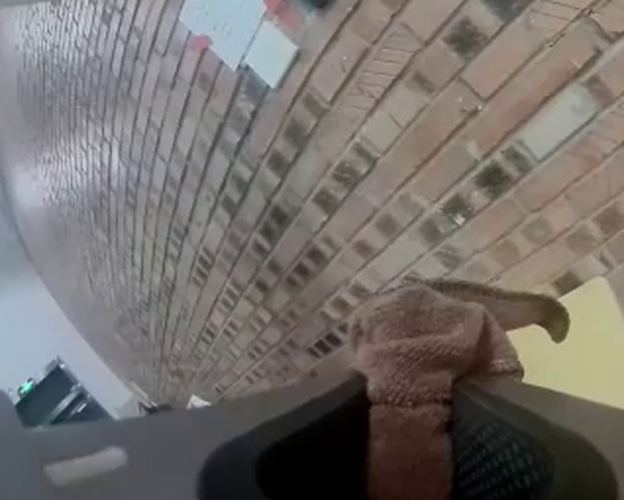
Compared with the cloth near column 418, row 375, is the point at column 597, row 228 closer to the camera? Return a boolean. False
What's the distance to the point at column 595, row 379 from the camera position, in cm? About 24.8 cm from the camera.
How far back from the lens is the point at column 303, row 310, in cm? About 81.0 cm.
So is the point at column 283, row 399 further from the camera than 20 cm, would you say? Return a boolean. False
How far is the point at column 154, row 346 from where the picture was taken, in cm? Looks like 191.2 cm.
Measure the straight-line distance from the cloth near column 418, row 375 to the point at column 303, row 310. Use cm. Around 74.2 cm.
